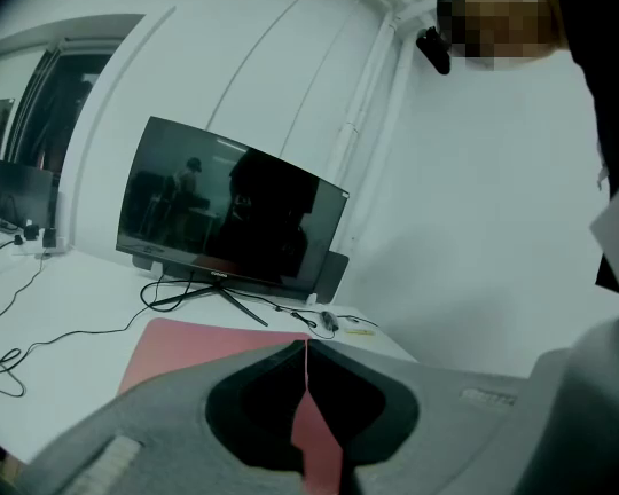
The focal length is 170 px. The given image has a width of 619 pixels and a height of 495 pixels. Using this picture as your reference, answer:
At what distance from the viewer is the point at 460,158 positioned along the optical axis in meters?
0.64

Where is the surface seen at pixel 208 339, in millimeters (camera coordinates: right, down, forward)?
(-238, 215, 341)

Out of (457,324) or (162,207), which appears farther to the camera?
(457,324)

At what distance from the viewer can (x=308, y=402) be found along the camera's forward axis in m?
0.28

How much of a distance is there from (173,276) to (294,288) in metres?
0.41

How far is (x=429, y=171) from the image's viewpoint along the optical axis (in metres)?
0.78

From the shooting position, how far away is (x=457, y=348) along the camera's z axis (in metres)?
0.49

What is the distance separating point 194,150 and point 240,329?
48.6cm

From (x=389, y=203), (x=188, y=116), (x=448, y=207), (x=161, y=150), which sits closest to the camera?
(x=161, y=150)

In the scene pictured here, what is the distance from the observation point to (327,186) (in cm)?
52.2

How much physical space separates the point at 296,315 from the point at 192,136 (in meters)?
0.64

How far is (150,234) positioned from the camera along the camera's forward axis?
1.193 feet

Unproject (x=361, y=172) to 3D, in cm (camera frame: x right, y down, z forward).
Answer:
(26.4, -38.4, 82.9)

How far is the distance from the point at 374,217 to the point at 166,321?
3.212 ft

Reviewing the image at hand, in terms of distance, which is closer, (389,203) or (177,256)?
(177,256)

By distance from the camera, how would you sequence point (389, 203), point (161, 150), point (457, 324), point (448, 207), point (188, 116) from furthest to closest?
1. point (389, 203)
2. point (448, 207)
3. point (457, 324)
4. point (188, 116)
5. point (161, 150)

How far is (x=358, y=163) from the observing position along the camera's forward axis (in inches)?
31.85

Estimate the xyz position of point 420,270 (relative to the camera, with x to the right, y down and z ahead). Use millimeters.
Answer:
(518, 107, 727)

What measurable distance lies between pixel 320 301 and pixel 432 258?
55.4cm

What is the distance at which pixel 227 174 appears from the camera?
41.0 centimetres

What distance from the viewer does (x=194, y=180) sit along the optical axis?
0.38 metres

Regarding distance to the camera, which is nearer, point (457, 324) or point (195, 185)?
point (195, 185)

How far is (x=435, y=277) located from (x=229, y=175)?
861 millimetres
